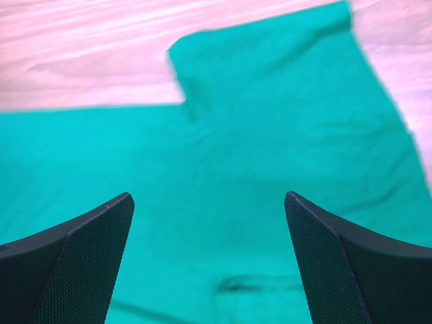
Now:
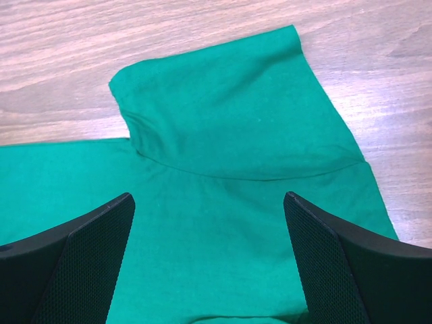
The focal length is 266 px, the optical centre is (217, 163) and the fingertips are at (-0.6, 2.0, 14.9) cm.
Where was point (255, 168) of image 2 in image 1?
[300, 133]
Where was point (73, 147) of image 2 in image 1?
[127, 111]
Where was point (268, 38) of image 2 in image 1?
[322, 12]
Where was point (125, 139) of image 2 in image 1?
[178, 103]
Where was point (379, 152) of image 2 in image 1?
[420, 123]
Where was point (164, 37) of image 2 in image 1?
[222, 11]
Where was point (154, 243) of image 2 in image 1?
[197, 204]
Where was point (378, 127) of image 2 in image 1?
[421, 99]
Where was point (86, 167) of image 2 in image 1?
[139, 129]
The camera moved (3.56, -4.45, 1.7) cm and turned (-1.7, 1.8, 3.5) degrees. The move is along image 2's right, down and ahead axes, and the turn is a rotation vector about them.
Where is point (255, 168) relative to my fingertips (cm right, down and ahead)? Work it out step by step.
In image 1: (300, 133)
Lens distortion: small
Without the rotation = (300, 133) rotated by (1.7, -1.8, -3.5) degrees = (289, 121)
Disparity in y = 121 - 168 = -47 px
Pixels from centre = 121 - 163 = -42 px
Depth = (focal length * move down - pixels from centre * move ahead) / disparity = (266 * (-4.45) - (-42) * 1.7) / (-47) = (-1183.7 - (-71.4)) / (-47) = -1112.3 / (-47) = 23.7 cm
Right of the camera = (x - centre x) * depth / focal length = (255 - 217) * 23.7 / 266 = 3.4 cm
Down from the camera = (y - centre y) * depth / focal length = (168 - 163) * 23.7 / 266 = 0.4 cm
Offset = (right, down, depth) - fingertips = (3.4, 0.4, 23.7) - (-0.6, 2.0, 14.9) = (4.0, -1.6, 8.8) cm
Between the fingers? no
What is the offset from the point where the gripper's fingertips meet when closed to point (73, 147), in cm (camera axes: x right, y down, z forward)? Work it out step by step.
In image 1: (127, 111)
Lens distortion: small
Without the rotation = (127, 111) rotated by (1.7, -1.8, -3.5) degrees = (114, 108)
Disparity in x = 114 - 73 = 41 px
Pixels from centre = 114 - 217 = -103 px
Depth = (focal length * move right - pixels from centre * move ahead) / disparity = (266 * 3.56 - (-103) * 1.7) / 41 = (946.96 - (-175.1)) / 41 = 1122.06 / 41 = 27.4 cm
Right of the camera ≈ -15.1 cm
Down from the camera ≈ -1.7 cm
Offset = (right, down, depth) - fingertips = (-15.1, -1.7, 27.4) - (-0.6, 2.0, 14.9) = (-14.5, -3.7, 12.5) cm
Between the fingers? no
